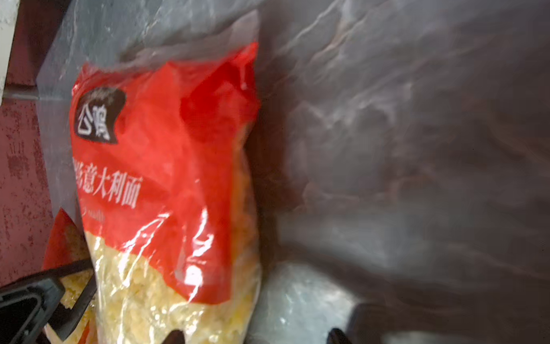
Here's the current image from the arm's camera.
Which object has the greater depth, the surface at (x=522, y=237) or the bag at (x=162, y=167)?
the bag at (x=162, y=167)
Which has the larger distance to the camera, the surface at (x=307, y=296) or the surface at (x=164, y=16)?
the surface at (x=164, y=16)
I'd like the distance from the camera to the surface at (x=141, y=158). Report lengths in cm.
10.7 cm
Of the two, the surface at (x=165, y=230) and the surface at (x=428, y=286), which is closest to the camera?
the surface at (x=428, y=286)
